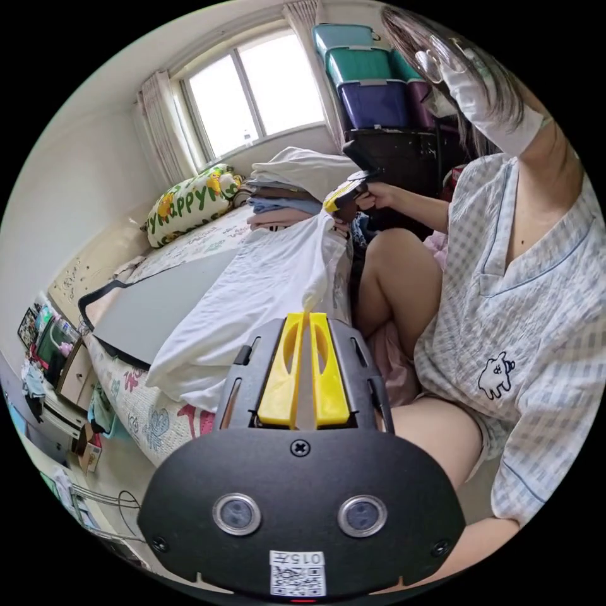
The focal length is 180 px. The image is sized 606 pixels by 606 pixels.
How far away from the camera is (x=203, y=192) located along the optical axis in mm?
1040

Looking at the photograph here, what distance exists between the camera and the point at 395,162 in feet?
2.275

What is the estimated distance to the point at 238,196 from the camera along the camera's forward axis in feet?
4.008

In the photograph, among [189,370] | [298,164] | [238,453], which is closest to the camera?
[238,453]

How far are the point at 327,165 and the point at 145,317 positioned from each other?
75.0cm

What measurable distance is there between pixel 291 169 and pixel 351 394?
0.626 m

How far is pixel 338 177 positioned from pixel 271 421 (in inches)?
25.14

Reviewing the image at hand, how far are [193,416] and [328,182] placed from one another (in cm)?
64.6

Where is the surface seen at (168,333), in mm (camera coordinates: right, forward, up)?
(-295, 314, -54)

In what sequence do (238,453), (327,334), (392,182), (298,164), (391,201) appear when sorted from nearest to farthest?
(238,453) → (327,334) → (391,201) → (298,164) → (392,182)

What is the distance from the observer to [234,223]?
0.823 meters

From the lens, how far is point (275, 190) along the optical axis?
51.8 centimetres

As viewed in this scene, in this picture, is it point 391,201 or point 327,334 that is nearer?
point 327,334

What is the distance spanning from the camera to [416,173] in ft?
2.294

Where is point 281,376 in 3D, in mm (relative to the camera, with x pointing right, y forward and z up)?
(-11, 77, -31)

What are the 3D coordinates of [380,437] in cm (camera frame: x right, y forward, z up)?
(2.5, 4.7, -4.3)

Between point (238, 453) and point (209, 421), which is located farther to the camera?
point (209, 421)

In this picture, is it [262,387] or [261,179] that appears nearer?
[262,387]

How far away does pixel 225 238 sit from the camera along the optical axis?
0.678 metres

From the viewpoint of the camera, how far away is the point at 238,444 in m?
0.045

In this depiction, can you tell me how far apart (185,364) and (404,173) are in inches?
48.02

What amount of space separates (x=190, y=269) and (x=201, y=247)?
0.238 metres

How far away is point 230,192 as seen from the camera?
1.161 m
